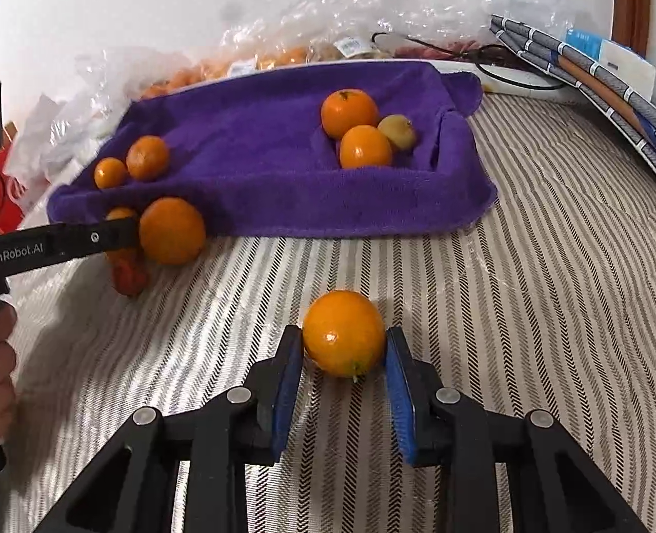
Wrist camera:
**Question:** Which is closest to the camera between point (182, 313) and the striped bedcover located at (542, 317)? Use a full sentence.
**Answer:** Comparing point (182, 313) and the striped bedcover located at (542, 317), the smaller distance from the camera belongs to the striped bedcover located at (542, 317).

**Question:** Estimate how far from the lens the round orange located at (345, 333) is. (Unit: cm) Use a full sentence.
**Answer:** The camera is separated from the round orange located at (345, 333) by 10.9 cm.

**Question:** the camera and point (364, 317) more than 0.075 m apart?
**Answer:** Yep.

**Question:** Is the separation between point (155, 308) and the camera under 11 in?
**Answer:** Yep.

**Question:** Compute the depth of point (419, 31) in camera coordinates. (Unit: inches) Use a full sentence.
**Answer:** Seen from the camera, point (419, 31) lies at a depth of 11.4 in.

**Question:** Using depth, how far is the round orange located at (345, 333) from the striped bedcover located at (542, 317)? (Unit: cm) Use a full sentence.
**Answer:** The vector from the round orange located at (345, 333) to the striped bedcover located at (542, 317) has a length of 9.4 cm.

